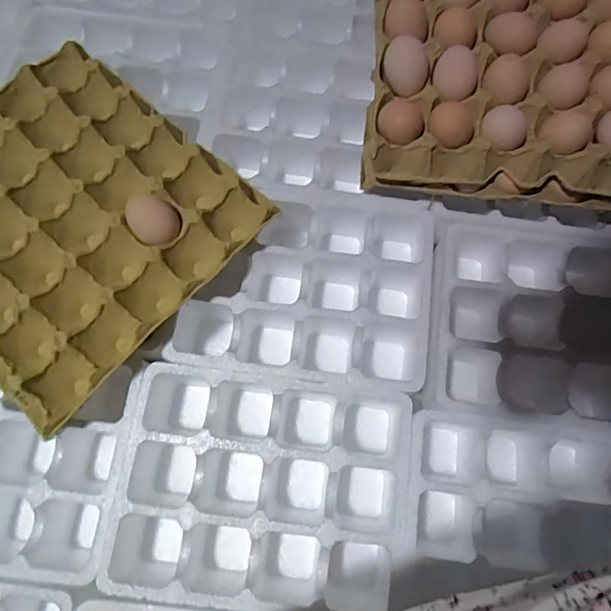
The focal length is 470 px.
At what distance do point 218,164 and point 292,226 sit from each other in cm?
10.8

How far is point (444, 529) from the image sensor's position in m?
0.456

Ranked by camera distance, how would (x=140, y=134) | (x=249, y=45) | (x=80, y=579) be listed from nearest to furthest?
(x=80, y=579) → (x=140, y=134) → (x=249, y=45)

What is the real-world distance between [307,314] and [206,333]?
0.397 feet

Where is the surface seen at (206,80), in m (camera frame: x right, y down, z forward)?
(-0.112, -0.258, 0.541)

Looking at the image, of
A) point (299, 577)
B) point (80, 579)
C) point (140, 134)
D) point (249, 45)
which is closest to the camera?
point (80, 579)

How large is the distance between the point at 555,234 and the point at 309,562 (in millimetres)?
398

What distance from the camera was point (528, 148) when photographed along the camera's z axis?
0.405 metres

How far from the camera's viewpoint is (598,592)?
0.591 ft

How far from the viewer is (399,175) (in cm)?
43.9

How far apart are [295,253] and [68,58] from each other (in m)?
0.320

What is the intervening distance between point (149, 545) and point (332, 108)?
0.481m

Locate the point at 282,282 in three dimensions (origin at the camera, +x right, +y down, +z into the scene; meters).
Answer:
(-0.024, -0.025, 0.521)

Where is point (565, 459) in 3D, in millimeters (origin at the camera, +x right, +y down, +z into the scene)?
(262, 155, 470)

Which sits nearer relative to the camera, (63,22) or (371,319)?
(371,319)

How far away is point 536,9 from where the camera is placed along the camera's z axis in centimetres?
43.7

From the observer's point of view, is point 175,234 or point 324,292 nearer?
point 175,234

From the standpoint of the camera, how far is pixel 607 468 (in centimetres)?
41.1

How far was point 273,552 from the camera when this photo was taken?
17.84 inches

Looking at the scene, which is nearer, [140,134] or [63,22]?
[140,134]

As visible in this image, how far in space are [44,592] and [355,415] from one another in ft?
0.972

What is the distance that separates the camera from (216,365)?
436 millimetres

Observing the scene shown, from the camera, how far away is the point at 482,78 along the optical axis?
1.397ft
